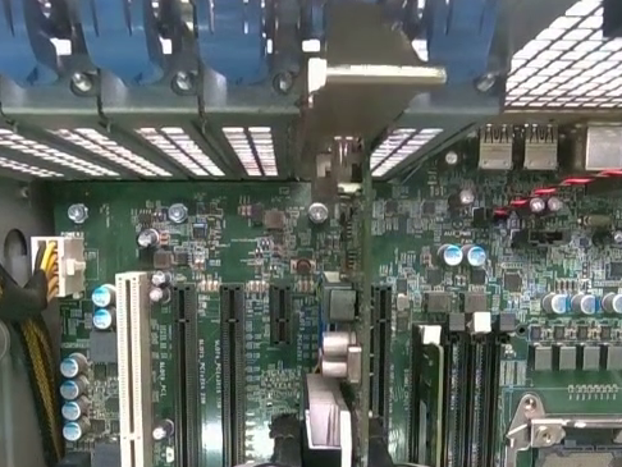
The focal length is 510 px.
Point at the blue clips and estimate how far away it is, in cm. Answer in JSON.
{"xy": [231, 31], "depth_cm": 8.5}
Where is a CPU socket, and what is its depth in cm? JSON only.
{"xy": [586, 447], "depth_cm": 21.8}
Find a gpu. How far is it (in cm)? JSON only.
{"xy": [329, 415], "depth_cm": 12.9}
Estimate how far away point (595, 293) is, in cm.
21.5
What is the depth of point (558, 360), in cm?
21.3
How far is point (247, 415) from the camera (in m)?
0.217
